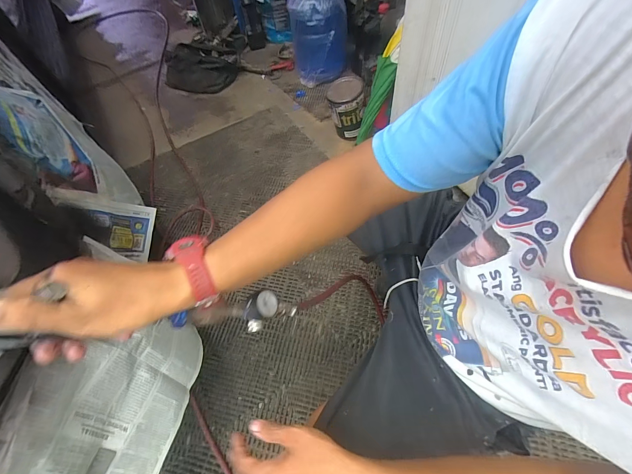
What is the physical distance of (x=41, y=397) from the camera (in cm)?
40.1

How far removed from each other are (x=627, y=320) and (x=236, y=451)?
441mm

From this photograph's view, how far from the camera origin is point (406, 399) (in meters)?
0.459

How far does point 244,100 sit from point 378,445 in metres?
1.635

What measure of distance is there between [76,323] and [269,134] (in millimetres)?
1281

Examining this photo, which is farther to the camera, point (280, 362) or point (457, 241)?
point (280, 362)

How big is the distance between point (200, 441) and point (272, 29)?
2.167 meters

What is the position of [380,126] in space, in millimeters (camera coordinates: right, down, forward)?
(274, -471, 1252)

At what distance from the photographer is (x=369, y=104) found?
115.0 centimetres

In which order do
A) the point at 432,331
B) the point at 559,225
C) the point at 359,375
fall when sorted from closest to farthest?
the point at 559,225
the point at 432,331
the point at 359,375

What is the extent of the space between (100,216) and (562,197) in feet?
2.677

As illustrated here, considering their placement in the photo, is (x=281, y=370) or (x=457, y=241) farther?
(x=281, y=370)

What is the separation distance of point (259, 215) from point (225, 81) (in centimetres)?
166.1

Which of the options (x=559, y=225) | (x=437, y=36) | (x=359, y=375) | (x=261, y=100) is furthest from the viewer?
(x=261, y=100)

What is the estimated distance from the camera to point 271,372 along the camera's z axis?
2.745 feet

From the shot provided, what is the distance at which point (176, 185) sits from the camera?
126.6 cm

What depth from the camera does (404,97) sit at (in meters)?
0.942

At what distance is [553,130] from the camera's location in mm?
213

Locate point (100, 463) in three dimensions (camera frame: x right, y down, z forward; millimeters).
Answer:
(-346, 365, 472)

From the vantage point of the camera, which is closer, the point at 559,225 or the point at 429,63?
the point at 559,225

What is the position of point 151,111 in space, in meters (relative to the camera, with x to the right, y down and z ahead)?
(-0.921, -0.703, 1.645)

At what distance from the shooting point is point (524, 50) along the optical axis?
0.209 metres

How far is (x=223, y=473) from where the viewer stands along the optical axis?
71.9 centimetres
